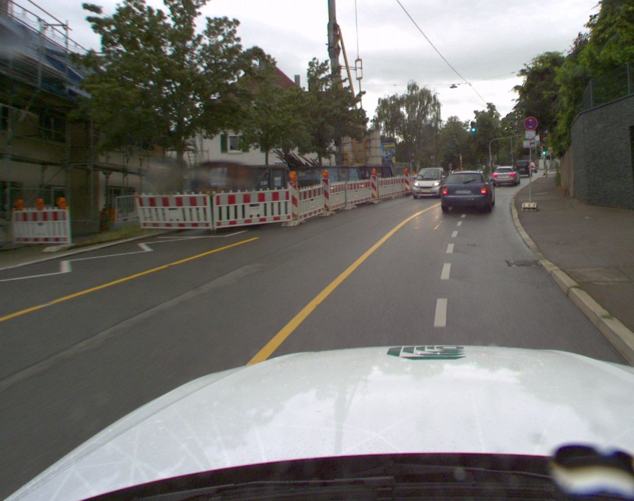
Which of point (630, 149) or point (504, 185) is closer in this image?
point (630, 149)

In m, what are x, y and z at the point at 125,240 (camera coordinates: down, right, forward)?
(-0.37, -4.50, 12.98)

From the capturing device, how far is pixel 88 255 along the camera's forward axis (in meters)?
10.8

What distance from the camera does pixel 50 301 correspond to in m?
6.88

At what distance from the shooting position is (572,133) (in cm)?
1578

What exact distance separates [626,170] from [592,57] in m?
5.79

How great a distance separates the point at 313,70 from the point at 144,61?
1504 centimetres

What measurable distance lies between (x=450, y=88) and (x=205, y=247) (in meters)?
25.7

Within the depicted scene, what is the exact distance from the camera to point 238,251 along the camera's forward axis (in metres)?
9.87

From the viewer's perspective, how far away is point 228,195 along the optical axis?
13319mm

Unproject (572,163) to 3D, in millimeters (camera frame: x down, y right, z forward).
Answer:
(-3306, 10238, 16973)

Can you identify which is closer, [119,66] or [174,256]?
[174,256]

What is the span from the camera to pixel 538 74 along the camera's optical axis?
21.6 m

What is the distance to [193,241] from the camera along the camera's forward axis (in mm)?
11693

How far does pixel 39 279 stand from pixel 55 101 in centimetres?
1130

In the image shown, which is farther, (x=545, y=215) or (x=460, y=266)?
(x=545, y=215)

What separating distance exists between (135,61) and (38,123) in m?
7.92

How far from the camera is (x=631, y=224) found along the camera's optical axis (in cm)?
873

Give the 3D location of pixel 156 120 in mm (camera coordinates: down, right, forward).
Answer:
(-3900, -4590, 14836)

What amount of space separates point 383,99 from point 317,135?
3380 cm

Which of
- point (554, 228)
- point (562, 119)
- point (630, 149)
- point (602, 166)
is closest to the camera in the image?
point (554, 228)

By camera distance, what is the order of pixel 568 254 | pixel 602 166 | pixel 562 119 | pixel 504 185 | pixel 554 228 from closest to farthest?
pixel 568 254, pixel 554 228, pixel 602 166, pixel 562 119, pixel 504 185

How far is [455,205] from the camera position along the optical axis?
14.6 metres
